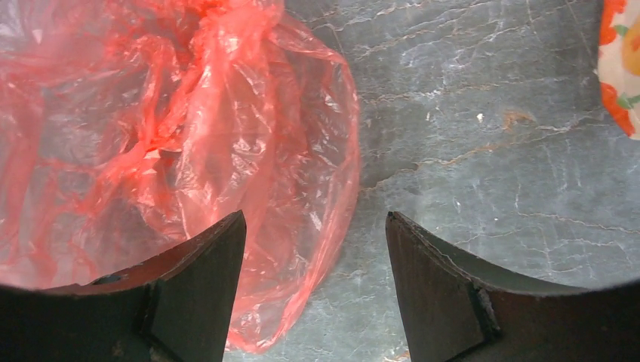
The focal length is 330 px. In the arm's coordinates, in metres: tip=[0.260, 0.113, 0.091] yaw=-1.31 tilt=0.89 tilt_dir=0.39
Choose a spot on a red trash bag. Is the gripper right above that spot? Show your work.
Red trash bag: pixel (179, 105)
Spot straight below the gripper: (333, 205)
Offset right in the picture ≈ -0.104 m
Offset up in the picture ≈ 0.067 m
Picture right, in the arm's axes = (cos(yaw), sin(yaw)) = (cos(-1.31), sin(-1.31)) = (0.258, -0.966)
Picture up, in the arm's axes = (-sin(yaw), cos(yaw)) = (0.966, 0.258)
Move = offset right × picture right + offset up × picture up = -0.104 × (0.258, -0.966) + 0.067 × (0.966, 0.258) = (0.038, 0.118) m
Goal = tip + move = (0.260, 0.113) + (0.038, 0.118) = (0.298, 0.231) m
Distance to move = √(0.038² + 0.118²) = 0.124 m
Lined up (within 0.02 m)? 0.124 ≥ 0.02, so no
